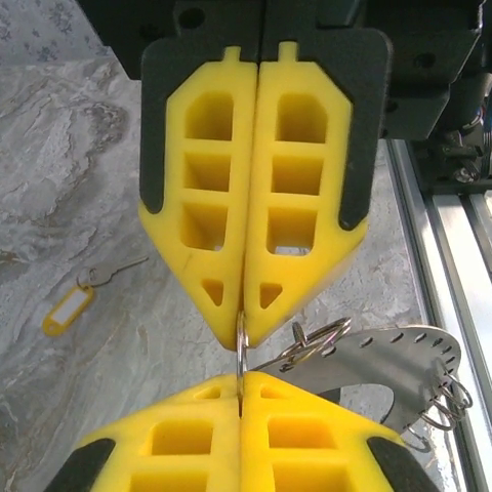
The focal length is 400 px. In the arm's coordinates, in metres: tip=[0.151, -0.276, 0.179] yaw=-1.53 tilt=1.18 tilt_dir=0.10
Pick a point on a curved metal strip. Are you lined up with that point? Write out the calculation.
Curved metal strip: at (381, 363)
Going straight down, the gripper lands: below the image
Offset right in the image ≈ 0.041 m
Offset up in the image ≈ 0.021 m
Image right, in the arm's axes = (cos(yaw), sin(yaw)) = (cos(-1.53), sin(-1.53)) = (0.041, -0.999)
Image up, in the arm's axes = (-sin(yaw), cos(yaw)) = (0.999, 0.041)
Move = offset right · image right + offset up · image up = 0.041 · (0.041, -0.999) + 0.021 · (0.999, 0.041) = (0.023, -0.040) m
Goal = tip + move = (0.151, -0.276) + (0.023, -0.040) = (0.174, -0.316) m
Distance to move = √(0.023² + (-0.040)²) = 0.046 m
Lined up (within 0.02 m)? 0.046 ≥ 0.02, so no
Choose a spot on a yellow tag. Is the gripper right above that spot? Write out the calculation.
Yellow tag: at (69, 308)
Going straight down, the gripper lands: below the image
Offset right in the image ≈ -0.158 m
Offset up in the image ≈ 0.139 m
Image right, in the arm's axes = (cos(yaw), sin(yaw)) = (cos(-1.53), sin(-1.53)) = (0.041, -0.999)
Image up, in the arm's axes = (-sin(yaw), cos(yaw)) = (0.999, 0.041)
Move = offset right · image right + offset up · image up = -0.158 · (0.041, -0.999) + 0.139 · (0.999, 0.041) = (0.132, 0.164) m
Goal = tip + move = (0.151, -0.276) + (0.132, 0.164) = (0.283, -0.112) m
Distance to move = √(0.132² + 0.164²) = 0.211 m
Lined up (within 0.02 m)? 0.211 ≥ 0.02, so no
